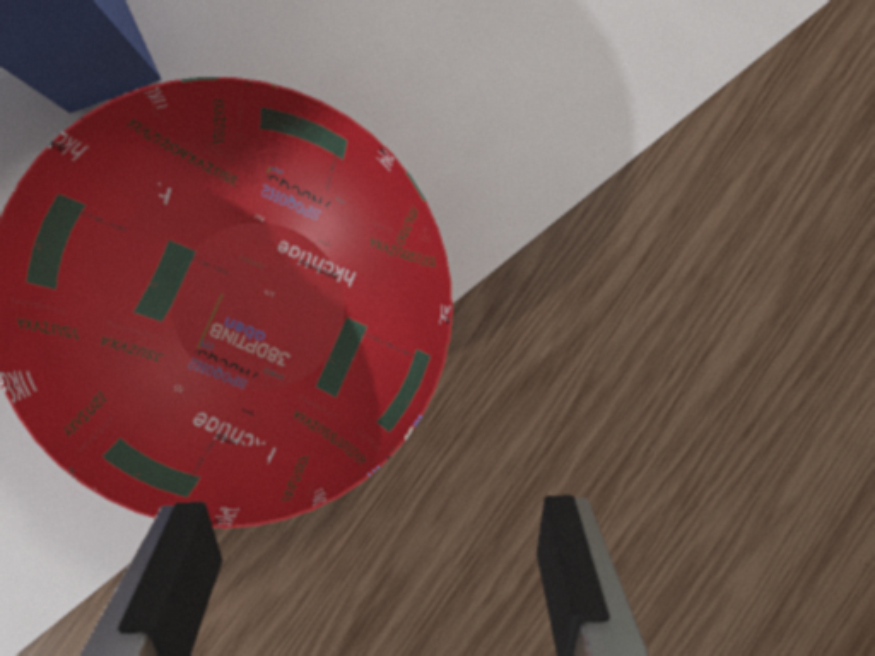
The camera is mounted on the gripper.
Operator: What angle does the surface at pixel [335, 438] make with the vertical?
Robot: around 39°
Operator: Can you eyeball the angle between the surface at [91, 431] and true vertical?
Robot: around 24°
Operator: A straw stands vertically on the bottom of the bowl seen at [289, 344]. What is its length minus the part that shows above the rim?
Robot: around 6.2 cm
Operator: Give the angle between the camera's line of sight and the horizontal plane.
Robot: around 83°
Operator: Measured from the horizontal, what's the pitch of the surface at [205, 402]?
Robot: around 36°
